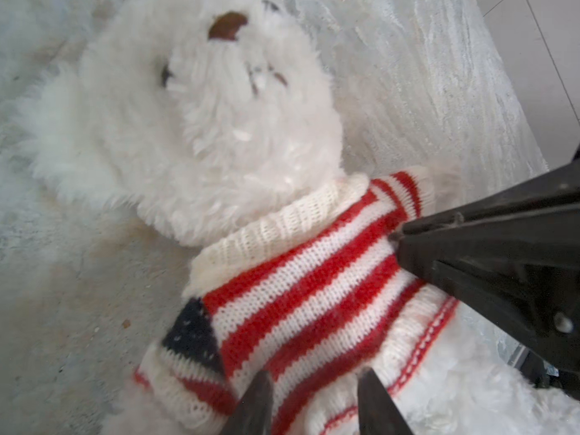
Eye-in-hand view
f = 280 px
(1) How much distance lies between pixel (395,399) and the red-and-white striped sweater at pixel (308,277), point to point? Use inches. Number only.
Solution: 2.3
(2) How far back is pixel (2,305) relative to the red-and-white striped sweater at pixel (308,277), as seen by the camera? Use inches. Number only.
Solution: 1.0
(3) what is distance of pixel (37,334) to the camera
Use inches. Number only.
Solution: 5.3
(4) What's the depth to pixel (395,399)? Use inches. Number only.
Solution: 4.2
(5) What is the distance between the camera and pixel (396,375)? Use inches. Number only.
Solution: 3.8
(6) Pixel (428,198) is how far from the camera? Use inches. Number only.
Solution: 6.0
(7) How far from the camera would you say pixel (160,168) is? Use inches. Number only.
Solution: 4.8
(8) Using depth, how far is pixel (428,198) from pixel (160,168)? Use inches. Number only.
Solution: 5.3
